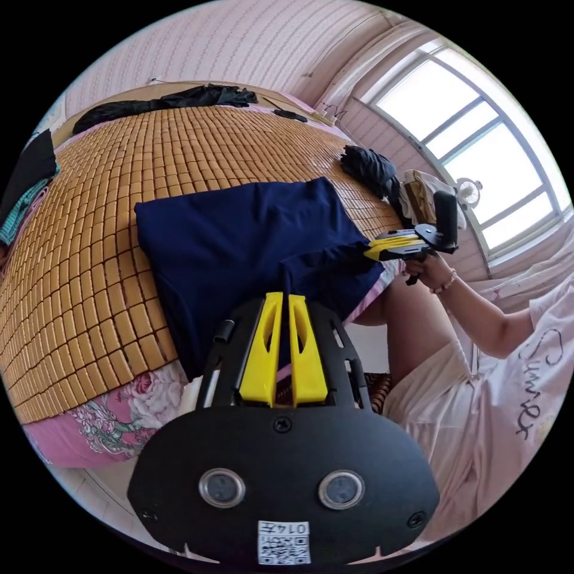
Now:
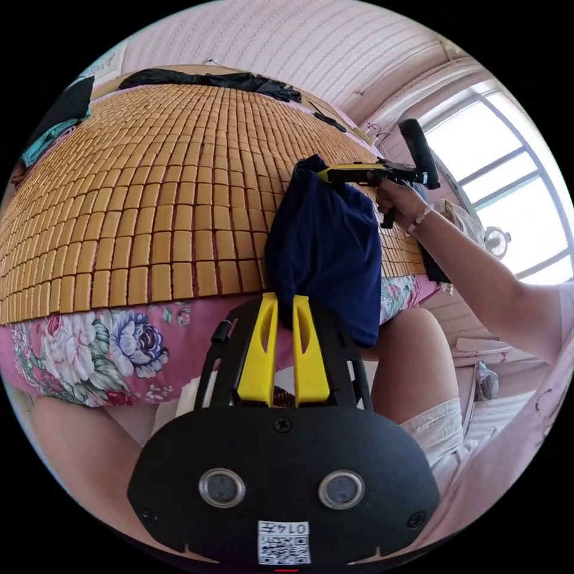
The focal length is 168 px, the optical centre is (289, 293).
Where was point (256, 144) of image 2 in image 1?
[247, 168]
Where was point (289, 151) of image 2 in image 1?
[275, 166]
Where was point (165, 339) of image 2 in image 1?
hidden
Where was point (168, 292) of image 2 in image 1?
hidden
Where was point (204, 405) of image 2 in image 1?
on the gripper
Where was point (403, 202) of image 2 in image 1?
moved
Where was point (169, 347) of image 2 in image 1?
hidden
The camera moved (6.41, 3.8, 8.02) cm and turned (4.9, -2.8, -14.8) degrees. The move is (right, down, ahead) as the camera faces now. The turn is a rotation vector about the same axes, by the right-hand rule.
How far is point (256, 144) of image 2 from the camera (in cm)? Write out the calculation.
Same point in image 1: (247, 168)
Lens distortion: too large to triangulate
Estimated depth: about 27.5 cm
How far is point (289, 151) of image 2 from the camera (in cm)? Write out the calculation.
Same point in image 1: (275, 166)
Lens distortion: too large to triangulate
Estimated depth: about 32.0 cm
